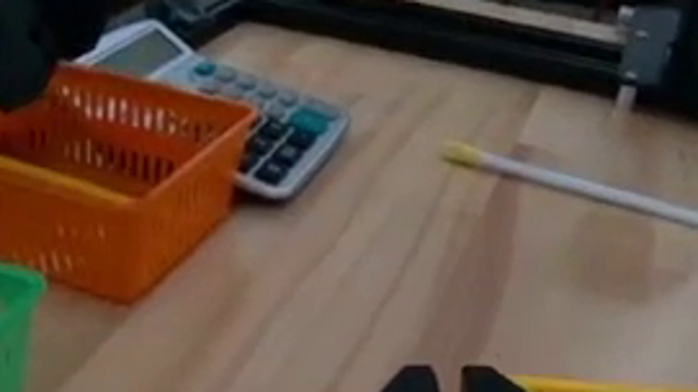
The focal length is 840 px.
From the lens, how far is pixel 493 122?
1.856 ft

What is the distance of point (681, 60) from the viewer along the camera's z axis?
605 mm

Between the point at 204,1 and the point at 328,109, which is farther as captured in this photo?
the point at 204,1

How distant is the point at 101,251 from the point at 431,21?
43.0 centimetres

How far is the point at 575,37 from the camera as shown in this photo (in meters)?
0.682

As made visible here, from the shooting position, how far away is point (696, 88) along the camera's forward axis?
0.598 metres

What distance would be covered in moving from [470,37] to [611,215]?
0.245 m

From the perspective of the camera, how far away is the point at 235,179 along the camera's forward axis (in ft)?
1.418

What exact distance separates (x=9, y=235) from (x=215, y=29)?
33.8 cm

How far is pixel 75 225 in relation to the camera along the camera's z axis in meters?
0.338

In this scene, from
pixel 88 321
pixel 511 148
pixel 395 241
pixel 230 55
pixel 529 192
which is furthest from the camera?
pixel 230 55

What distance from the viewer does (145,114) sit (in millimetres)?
429

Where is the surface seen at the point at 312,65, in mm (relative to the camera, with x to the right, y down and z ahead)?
(-26, -95, 628)

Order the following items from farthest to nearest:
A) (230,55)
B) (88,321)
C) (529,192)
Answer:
(230,55) > (529,192) > (88,321)

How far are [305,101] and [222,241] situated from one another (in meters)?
0.142

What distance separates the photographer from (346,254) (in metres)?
0.410

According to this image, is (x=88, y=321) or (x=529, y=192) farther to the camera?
(x=529, y=192)

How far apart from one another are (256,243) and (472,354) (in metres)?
0.124

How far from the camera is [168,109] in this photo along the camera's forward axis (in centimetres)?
42.3

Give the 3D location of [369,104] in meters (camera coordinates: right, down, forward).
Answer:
(0.015, -0.061, 0.574)

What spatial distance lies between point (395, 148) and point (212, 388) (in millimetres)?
238

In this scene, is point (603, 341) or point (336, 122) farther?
point (336, 122)

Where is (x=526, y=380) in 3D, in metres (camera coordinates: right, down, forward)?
(0.073, 0.075, 0.333)
